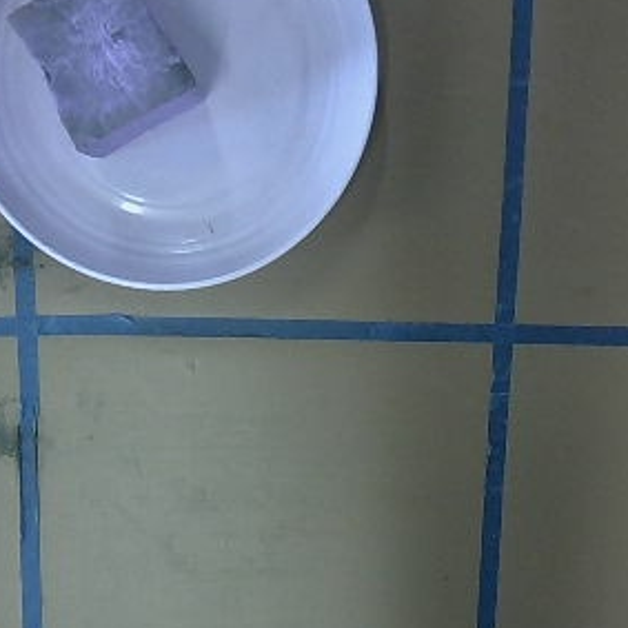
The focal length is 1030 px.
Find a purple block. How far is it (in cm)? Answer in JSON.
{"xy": [118, 76], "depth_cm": 43.7}
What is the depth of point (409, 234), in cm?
51.2
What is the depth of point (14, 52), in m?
0.49
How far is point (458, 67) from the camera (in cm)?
49.8
